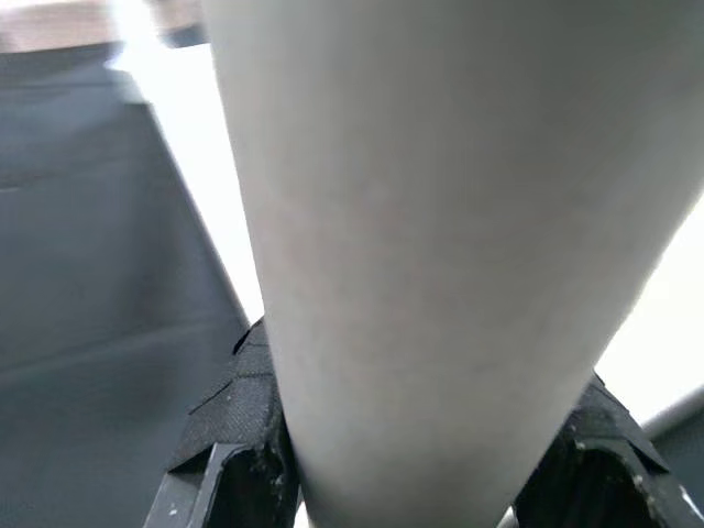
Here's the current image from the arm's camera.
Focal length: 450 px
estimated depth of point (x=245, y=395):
0.063 m
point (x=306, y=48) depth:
0.035 m
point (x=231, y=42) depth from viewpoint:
0.038 m
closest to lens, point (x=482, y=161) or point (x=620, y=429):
point (x=482, y=161)
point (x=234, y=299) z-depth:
0.171 m
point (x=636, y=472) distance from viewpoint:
0.056 m
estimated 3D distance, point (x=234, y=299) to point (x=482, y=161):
0.149 m
